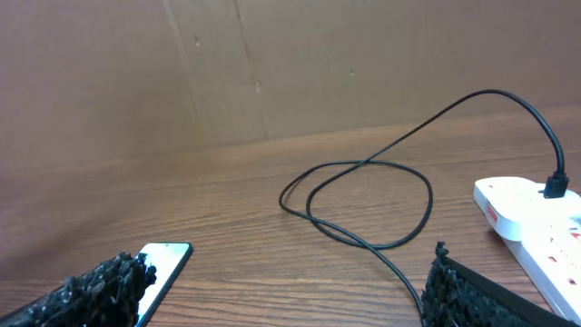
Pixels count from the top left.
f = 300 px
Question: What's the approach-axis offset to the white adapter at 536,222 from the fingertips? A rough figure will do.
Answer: 0.14 meters in the pointing direction.

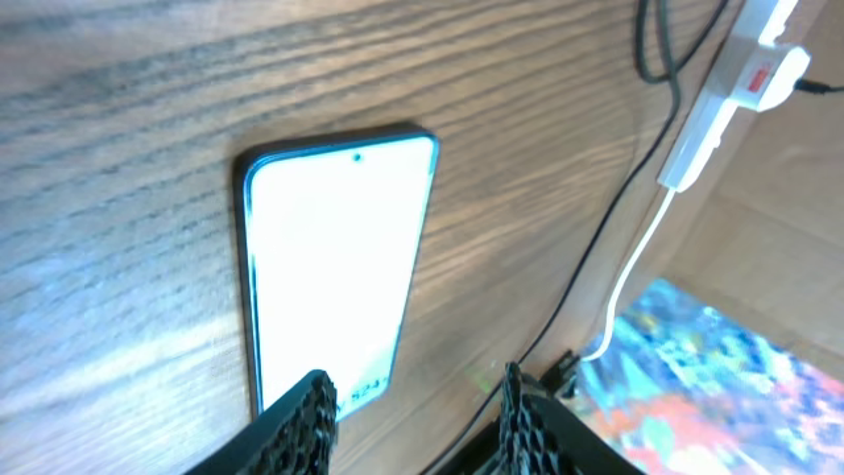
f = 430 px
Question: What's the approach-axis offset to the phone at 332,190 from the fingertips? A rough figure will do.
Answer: 0.06 meters in the pointing direction.

